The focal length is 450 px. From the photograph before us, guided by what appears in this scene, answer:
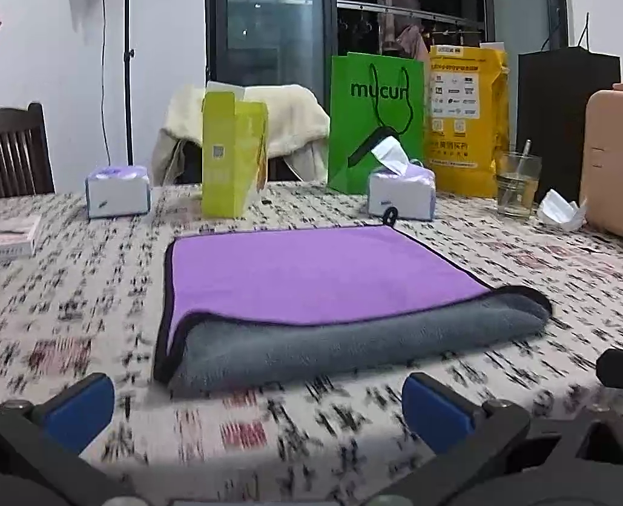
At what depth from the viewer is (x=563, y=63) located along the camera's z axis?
2.431ft

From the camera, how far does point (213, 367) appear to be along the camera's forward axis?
24.9 cm

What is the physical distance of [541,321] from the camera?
32.4 centimetres

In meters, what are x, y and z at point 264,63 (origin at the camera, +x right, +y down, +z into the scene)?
(-0.235, -1.024, 2.281)

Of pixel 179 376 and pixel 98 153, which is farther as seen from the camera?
pixel 98 153

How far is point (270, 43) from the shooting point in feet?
7.40

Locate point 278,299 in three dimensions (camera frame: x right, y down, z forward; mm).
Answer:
(-28, 38, 375)

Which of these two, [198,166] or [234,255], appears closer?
[234,255]

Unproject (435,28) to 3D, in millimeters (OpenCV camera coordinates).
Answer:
(1009, -1754, 3156)

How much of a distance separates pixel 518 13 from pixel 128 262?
3.02 metres

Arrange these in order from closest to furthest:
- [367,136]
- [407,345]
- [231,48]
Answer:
[407,345] → [367,136] → [231,48]

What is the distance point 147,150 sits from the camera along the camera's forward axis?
6.389 feet

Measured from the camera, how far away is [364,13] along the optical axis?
3.04 m

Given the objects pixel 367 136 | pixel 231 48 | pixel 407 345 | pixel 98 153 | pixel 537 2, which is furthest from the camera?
pixel 537 2

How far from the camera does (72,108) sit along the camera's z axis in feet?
5.33

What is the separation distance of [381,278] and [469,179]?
567mm

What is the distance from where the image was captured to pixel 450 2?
3.34m

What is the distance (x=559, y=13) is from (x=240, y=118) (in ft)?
9.79

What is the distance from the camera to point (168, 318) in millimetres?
335

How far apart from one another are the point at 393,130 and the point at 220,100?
38.0 centimetres

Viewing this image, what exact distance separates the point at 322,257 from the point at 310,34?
2.16 m

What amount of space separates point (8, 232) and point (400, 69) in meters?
0.74
